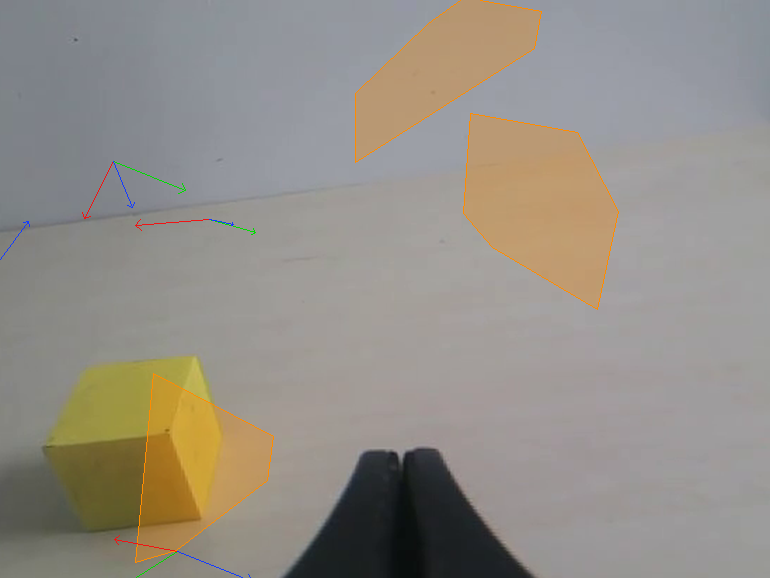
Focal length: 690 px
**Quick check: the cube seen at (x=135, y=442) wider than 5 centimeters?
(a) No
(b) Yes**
(b) Yes

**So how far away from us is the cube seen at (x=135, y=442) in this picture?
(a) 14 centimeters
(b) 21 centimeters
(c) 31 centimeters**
(c) 31 centimeters

